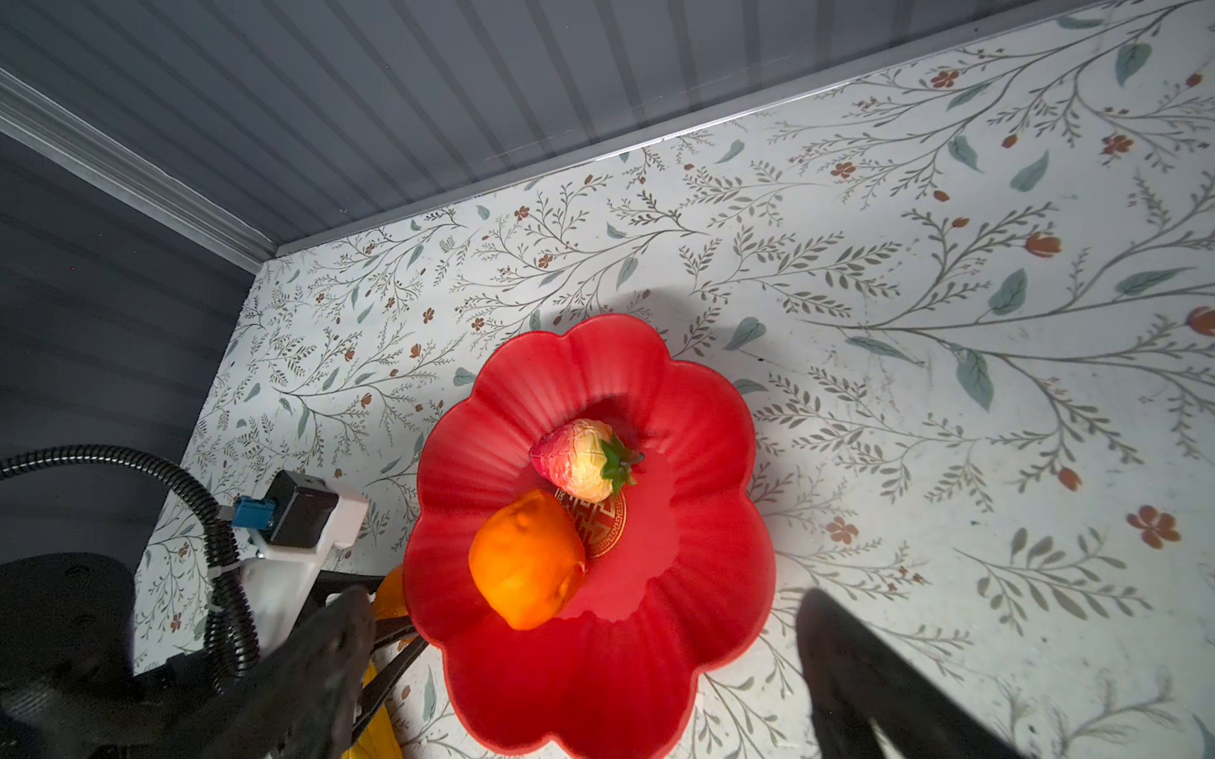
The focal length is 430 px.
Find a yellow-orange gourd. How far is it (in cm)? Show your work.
Pixel: (525, 555)
Edge pixels: (496, 513), (562, 607)
Apparent size = √((562 − 496)² + (607 − 513)²) = 115 px
Actual size ≈ 6.5 cm
Distance from the camera = focal length × actual size ÷ apparent size = 430 × 6.5 ÷ 115 = 24.3 cm
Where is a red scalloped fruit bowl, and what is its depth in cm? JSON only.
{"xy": [588, 681], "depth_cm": 25.5}
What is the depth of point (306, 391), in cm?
51.0
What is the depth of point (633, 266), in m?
0.376
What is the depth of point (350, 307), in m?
0.533
